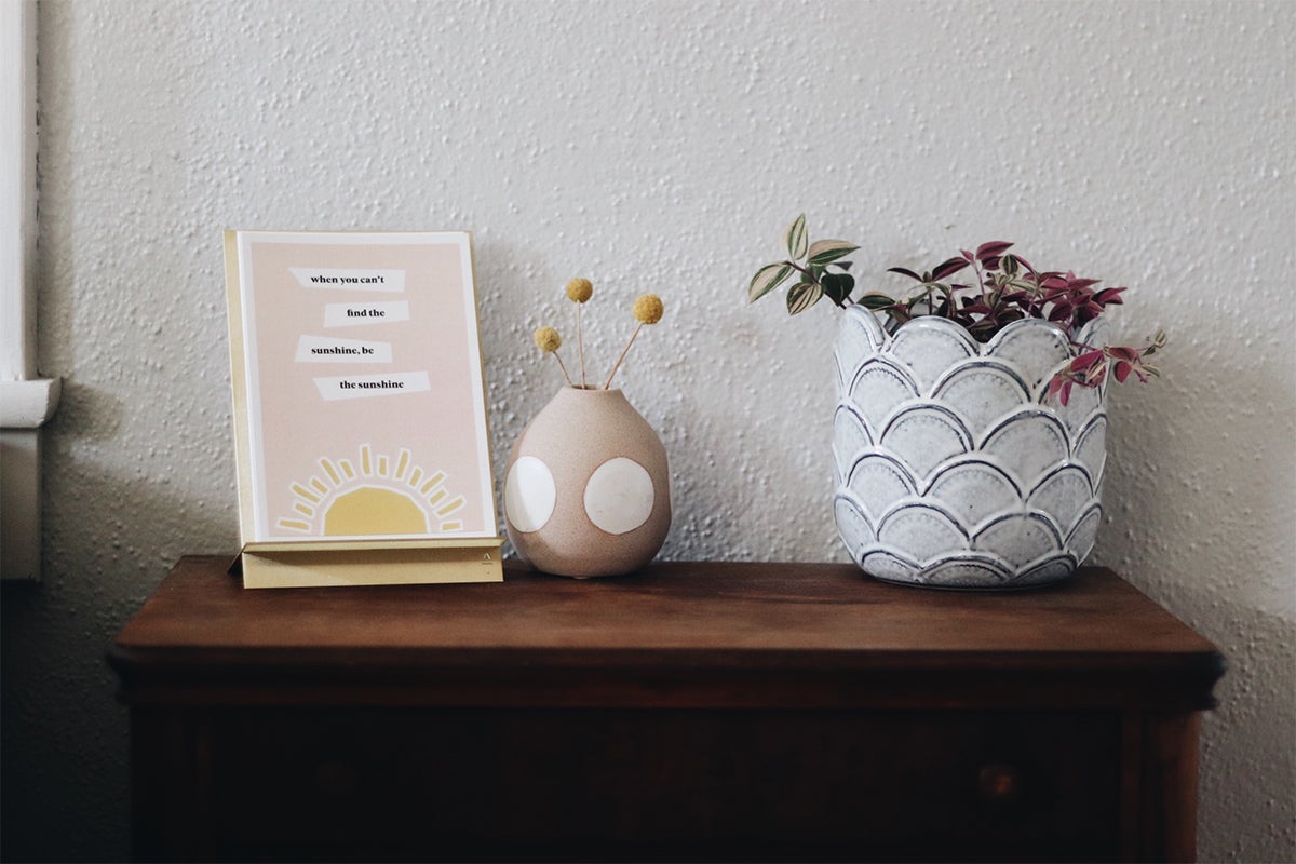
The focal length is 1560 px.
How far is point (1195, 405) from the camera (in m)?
1.046
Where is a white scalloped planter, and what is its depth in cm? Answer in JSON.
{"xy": [963, 454], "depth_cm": 91.7}
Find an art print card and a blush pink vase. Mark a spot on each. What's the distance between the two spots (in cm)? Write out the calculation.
Art print card: at (358, 391), depth ~ 96.0 cm
Blush pink vase: at (588, 487), depth ~ 93.9 cm
Difference in the image plane ~ 15.3 cm
Depth difference = 96.0 - 93.9 = 2.1 cm
Distance = sqrt(difference in the image plane**2 + depth difference**2) = sqrt(15.3**2 + 2.1**2) = 15.4 cm
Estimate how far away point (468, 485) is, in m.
0.959
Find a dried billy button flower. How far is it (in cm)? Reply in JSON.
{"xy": [579, 299], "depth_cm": 97.0}
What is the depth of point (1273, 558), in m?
1.056
